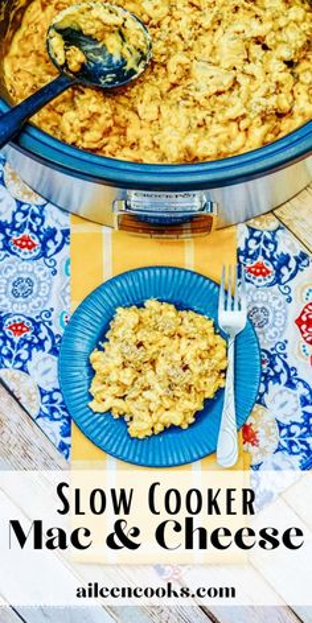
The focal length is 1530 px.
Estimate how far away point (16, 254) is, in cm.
157.1
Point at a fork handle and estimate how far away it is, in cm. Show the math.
Pixel: (228, 417)
Edge pixels: (226, 466), (232, 338)
Span in pixels = sqrt((232 - 226)^2 + (466 - 338)^2) = 128 px
True span ≈ 12.6 cm
Distance from the camera = focal length * true span / span in pixels = 1530 * 12.6 / 128 = 150.6 cm
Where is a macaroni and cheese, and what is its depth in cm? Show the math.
Pixel: (157, 367)
Edge pixels: (97, 412), (212, 326)
Span in pixels = sqrt((212 - 97)^2 + (412 - 326)^2) = 144 px
True span ≈ 14.2 cm
Distance from the camera = focal length * true span / span in pixels = 1530 * 14.2 / 144 = 150.9 cm
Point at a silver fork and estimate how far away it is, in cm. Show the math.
Pixel: (230, 327)
Edge pixels: (228, 465), (233, 269)
Span in pixels = sqrt((233 - 228)^2 + (465 - 269)^2) = 196 px
True span ≈ 19.4 cm
Distance from the camera = focal length * true span / span in pixels = 1530 * 19.4 / 196 = 151.4 cm
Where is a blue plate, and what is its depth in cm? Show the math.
Pixel: (97, 330)
Edge pixels: (120, 275), (181, 462)
Span in pixels = sqrt((181 - 120)^2 + (462 - 275)^2) = 197 px
True span ≈ 19.8 cm
Distance from the camera = focal length * true span / span in pixels = 1530 * 19.8 / 197 = 153.8 cm
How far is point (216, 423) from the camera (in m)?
1.51
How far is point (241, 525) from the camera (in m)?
1.54
